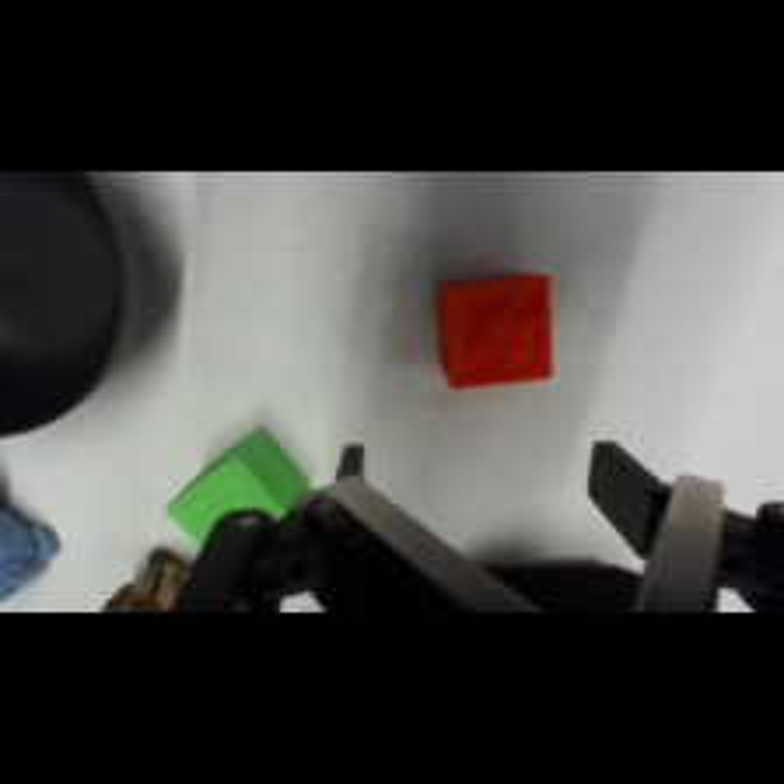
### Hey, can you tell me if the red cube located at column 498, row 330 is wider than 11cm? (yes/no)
No

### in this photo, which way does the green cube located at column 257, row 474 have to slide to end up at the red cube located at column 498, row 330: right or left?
Right

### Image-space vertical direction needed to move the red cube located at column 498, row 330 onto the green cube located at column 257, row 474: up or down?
Down

